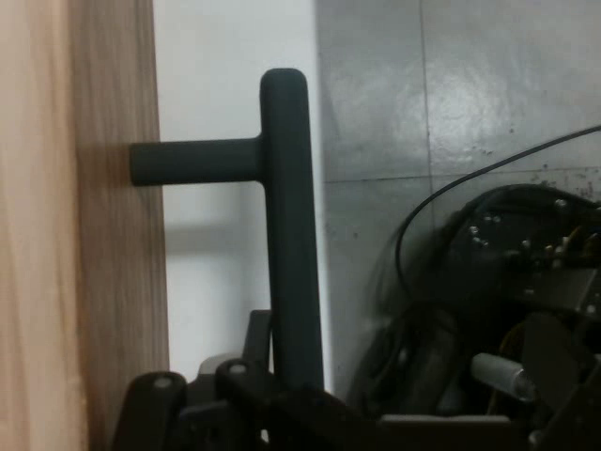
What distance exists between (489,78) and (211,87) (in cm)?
78.6

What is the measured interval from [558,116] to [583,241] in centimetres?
29.6

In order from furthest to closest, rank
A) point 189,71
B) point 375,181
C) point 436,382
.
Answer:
point 375,181 > point 436,382 > point 189,71

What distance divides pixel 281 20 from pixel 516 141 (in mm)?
767

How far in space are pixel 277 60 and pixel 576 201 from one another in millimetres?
620

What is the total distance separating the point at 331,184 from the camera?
0.930 meters

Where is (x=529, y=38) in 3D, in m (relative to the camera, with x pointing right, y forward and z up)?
(0.382, 0.960, 0.313)

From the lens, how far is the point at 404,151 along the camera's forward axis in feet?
3.079

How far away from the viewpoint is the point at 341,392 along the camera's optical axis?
913 millimetres

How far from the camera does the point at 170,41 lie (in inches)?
10.75

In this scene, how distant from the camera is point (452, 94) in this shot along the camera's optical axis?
0.947 meters

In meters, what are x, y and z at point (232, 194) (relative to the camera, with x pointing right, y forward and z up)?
(-0.033, 0.274, 0.014)

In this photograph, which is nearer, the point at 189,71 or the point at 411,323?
the point at 189,71

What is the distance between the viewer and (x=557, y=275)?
2.185 ft

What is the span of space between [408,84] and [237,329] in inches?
29.88

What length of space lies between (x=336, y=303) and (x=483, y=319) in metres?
0.244

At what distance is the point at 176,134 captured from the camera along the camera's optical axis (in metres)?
0.271

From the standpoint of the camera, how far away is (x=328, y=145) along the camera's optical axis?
934 mm

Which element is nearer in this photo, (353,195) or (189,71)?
(189,71)

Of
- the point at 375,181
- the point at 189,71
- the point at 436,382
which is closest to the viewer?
the point at 189,71

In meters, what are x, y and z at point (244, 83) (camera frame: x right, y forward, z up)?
(-0.027, 0.274, 0.068)

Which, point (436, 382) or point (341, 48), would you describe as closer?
point (436, 382)

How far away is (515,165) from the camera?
3.104 ft
